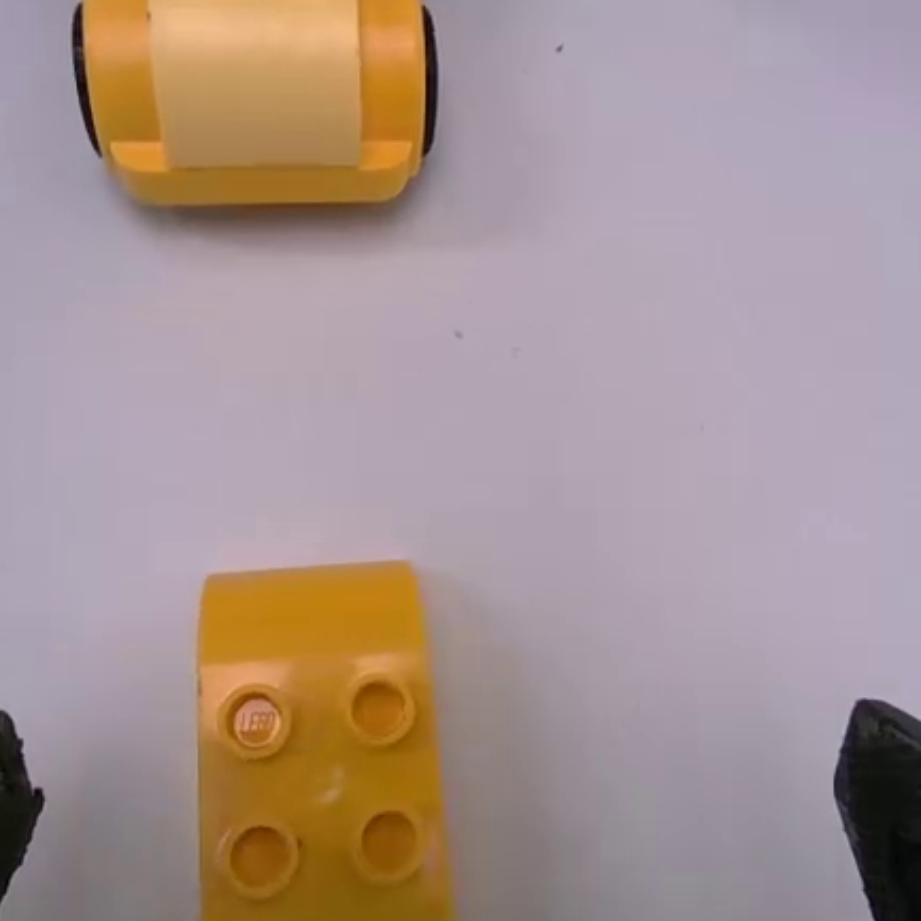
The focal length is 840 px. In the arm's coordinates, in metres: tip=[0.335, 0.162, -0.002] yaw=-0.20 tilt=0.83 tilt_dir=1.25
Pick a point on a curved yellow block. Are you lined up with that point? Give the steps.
Curved yellow block: at (315, 762)
Spot straight below the gripper: (421, 758)
Gap right in the picture ≈ -0.013 m
Gap up in the picture ≈ 0.000 m
Picture right, in the arm's axes = (cos(yaw), sin(yaw)) = (cos(-0.20), sin(-0.20)) = (0.980, -0.199)
Picture up, in the arm's axes = (-sin(yaw), cos(yaw)) = (0.199, 0.980)
Move = gap right × picture right + gap up × picture up = -0.013 × (0.980, -0.199) + 0.000 × (0.199, 0.980) = (-0.013, 0.003) m
Goal = tip + move = (0.335, 0.162) + (-0.013, 0.003) = (0.322, 0.165) m
Distance to move = √((-0.013)² + 0.003²) = 0.013 m
Lined up (within 0.02 m)? 0.013 < 0.02, so yes
